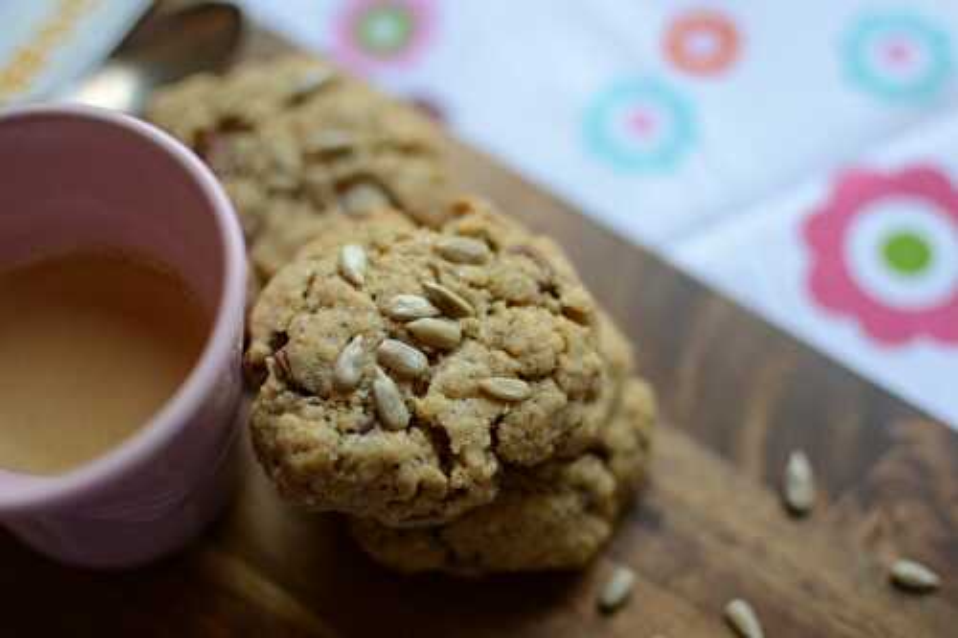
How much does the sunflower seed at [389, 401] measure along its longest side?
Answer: 1.1 centimetres.
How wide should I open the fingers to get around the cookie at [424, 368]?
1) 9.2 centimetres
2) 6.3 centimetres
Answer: 2
